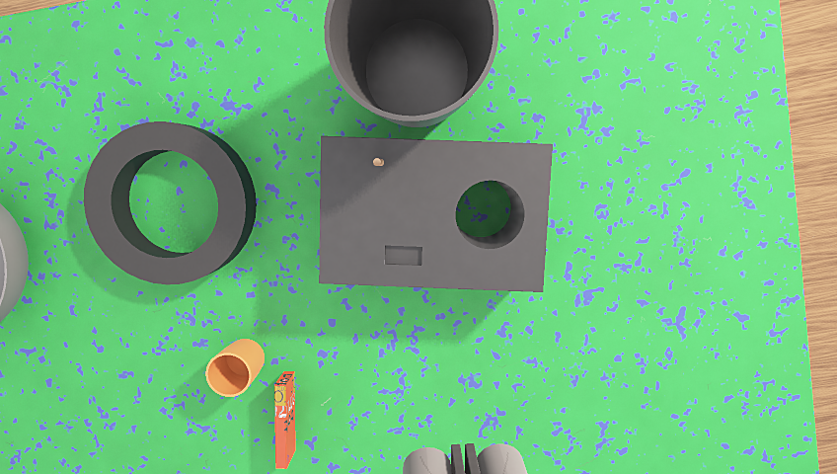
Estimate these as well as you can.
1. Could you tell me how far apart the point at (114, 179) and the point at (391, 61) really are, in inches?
8.3
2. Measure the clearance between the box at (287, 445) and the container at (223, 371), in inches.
0.6
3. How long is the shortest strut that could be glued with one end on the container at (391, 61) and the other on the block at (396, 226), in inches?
0.3
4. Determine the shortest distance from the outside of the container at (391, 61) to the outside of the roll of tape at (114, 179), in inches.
4.0
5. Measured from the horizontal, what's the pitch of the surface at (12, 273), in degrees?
88
